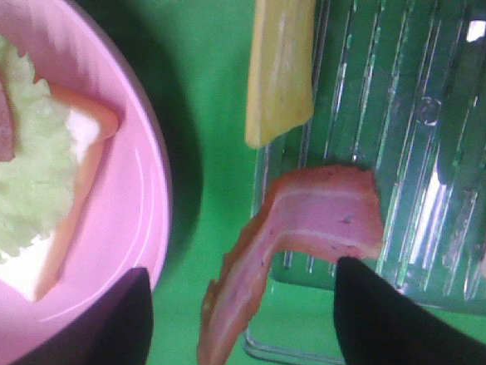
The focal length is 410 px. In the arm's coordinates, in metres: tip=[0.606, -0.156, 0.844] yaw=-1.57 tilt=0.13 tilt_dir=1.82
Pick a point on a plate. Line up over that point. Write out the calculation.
Plate: pixel (123, 229)
Spot straight below the gripper: (257, 269)
Offset right in the image ≈ -0.072 m
Offset up in the image ≈ -0.024 m, after correcting for the viewing angle (in raw pixels, the point is above the landing spot)
Image right, in the arm's axes = (cos(yaw), sin(yaw)) = (cos(-1.57), sin(-1.57)) = (0.001, -1.000)
Image up, in the arm's axes = (-sin(yaw), cos(yaw)) = (1.000, 0.001)
Move = offset right · image right + offset up · image up = -0.072 · (0.001, -1.000) + (-0.024) · (1.000, 0.001) = (-0.024, 0.072) m
New position = tip + move = (0.606, -0.156) + (-0.024, 0.072) = (0.582, -0.084) m
Length of the move = √((-0.024)² + 0.072²) = 0.076 m
Lined up already (within 0.02 m)? 0.076 ≥ 0.02, so no
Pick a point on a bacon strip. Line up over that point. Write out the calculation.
Bacon strip: pixel (321, 212)
Spot straight below the gripper: (257, 269)
Offset right in the image ≈ 0.025 m
Offset up in the image ≈ -0.002 m
Image right, in the arm's axes = (cos(yaw), sin(yaw)) = (cos(-1.57), sin(-1.57)) = (0.001, -1.000)
Image up, in the arm's axes = (-sin(yaw), cos(yaw)) = (1.000, 0.001)
Move = offset right · image right + offset up · image up = 0.025 · (0.001, -1.000) + (-0.002) · (1.000, 0.001) = (-0.002, -0.025) m
New position = tip + move = (0.606, -0.156) + (-0.002, -0.025) = (0.604, -0.181) m
Length of the move = √((-0.002)² + (-0.025)²) = 0.025 m
Lined up already (within 0.02 m)? 0.025 ≥ 0.02, so no
